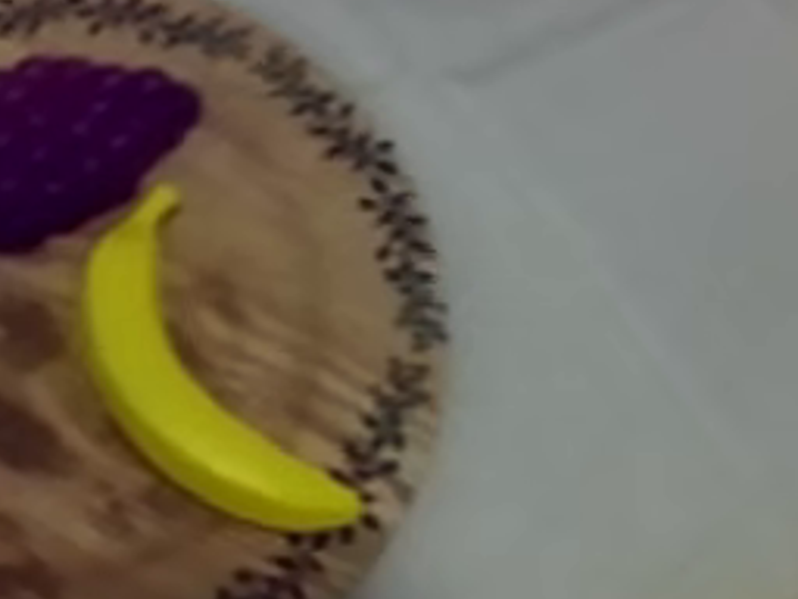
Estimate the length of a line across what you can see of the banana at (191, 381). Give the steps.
Actual span ≈ 12.4 cm
Opposite edges: (104, 235), (280, 530)
Span in pixels = √((280 − 104)² + (530 − 235)²) = 344 px
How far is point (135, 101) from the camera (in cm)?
43.0
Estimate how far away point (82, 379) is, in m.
0.431
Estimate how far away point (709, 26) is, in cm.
56.3
